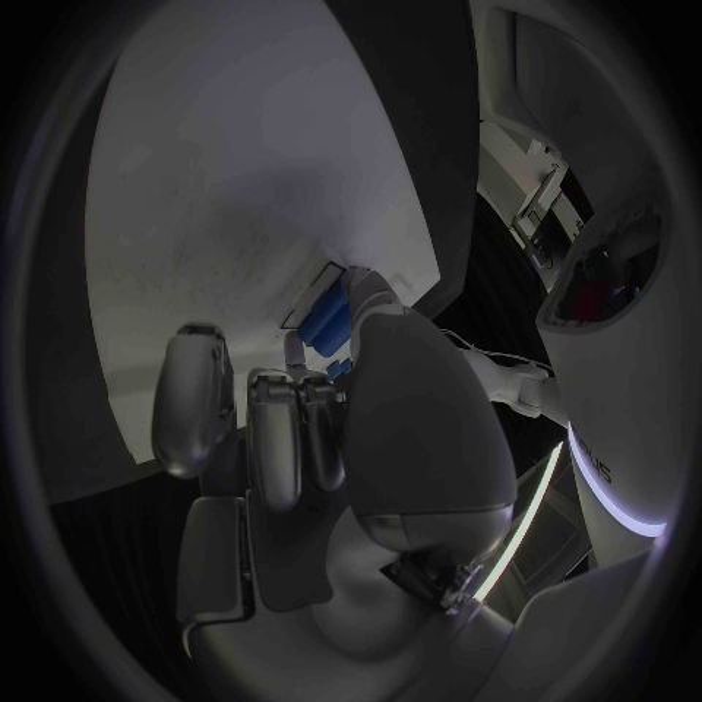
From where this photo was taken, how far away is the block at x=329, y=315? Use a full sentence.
In this image, the depth of the block at x=329, y=315 is roughly 6 inches.
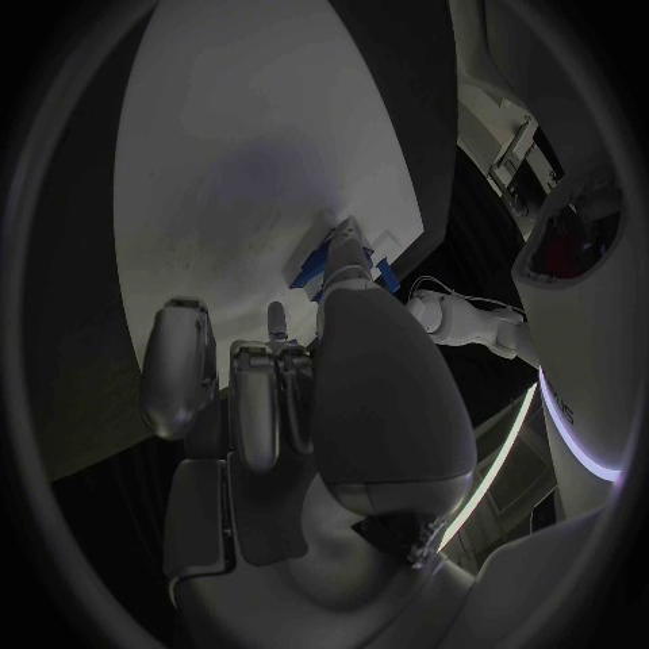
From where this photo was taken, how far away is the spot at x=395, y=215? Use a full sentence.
In this image, the depth of the spot at x=395, y=215 is roughly 7 inches.
